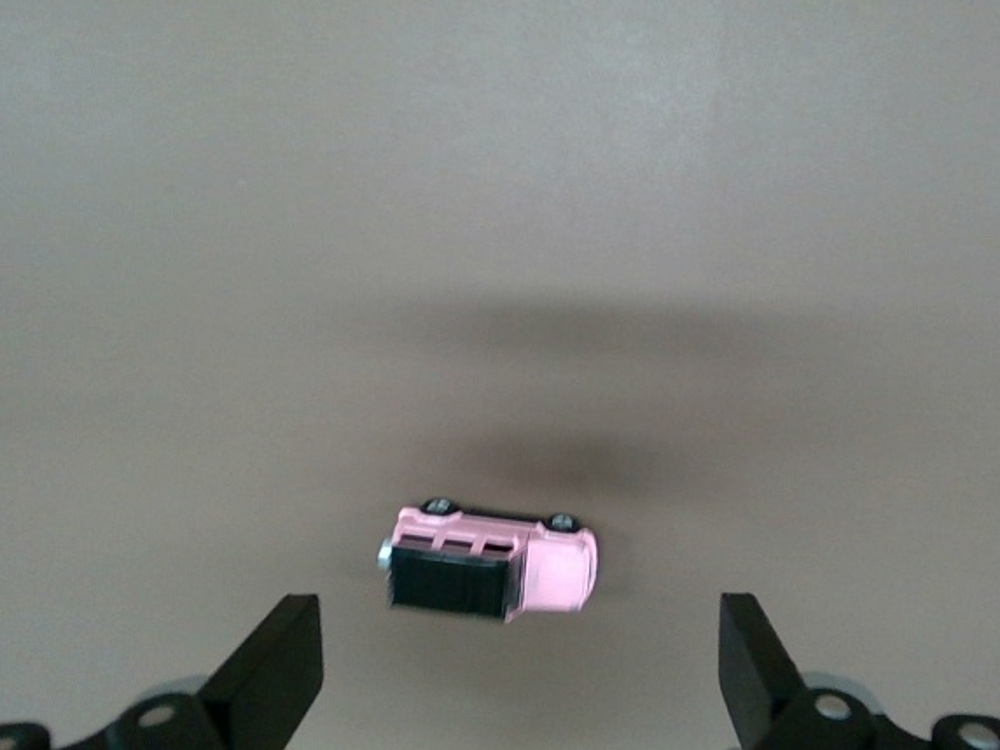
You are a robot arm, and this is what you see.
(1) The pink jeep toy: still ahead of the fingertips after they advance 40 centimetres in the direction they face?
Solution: No
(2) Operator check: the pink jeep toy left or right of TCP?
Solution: Left
